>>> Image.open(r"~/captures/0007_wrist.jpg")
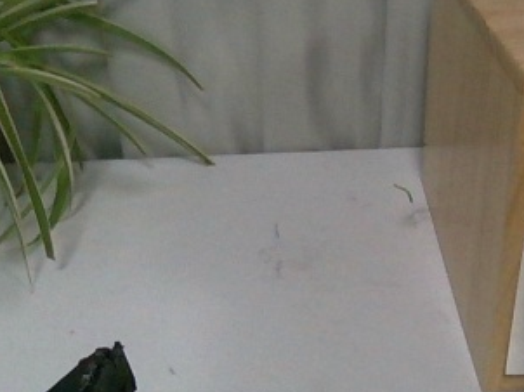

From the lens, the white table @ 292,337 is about 47.6 cm away.
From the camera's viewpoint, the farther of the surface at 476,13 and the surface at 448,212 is the surface at 448,212.
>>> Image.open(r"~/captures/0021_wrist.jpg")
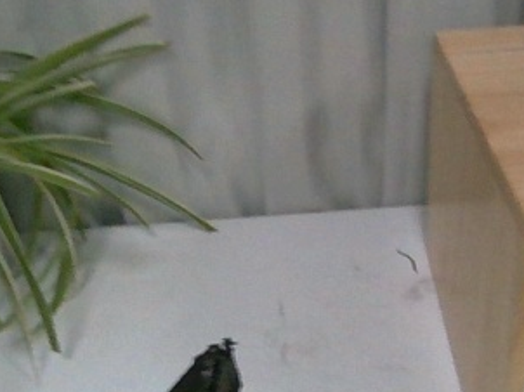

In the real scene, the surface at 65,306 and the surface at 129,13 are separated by 25.3 cm, point to point.
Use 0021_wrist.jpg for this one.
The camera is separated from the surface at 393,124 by 62.6 cm.
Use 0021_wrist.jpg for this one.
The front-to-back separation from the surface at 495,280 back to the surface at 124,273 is 27.8 cm.
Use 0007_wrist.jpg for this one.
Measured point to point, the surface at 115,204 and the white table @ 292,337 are 24.1 cm apart.
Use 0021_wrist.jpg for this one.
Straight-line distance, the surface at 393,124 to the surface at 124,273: 28.0 cm.
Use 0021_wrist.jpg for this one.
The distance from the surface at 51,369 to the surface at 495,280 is 35.4 cm.
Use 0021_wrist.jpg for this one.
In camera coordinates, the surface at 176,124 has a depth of 64.0 cm.
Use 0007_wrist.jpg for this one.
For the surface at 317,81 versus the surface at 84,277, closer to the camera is the surface at 84,277.
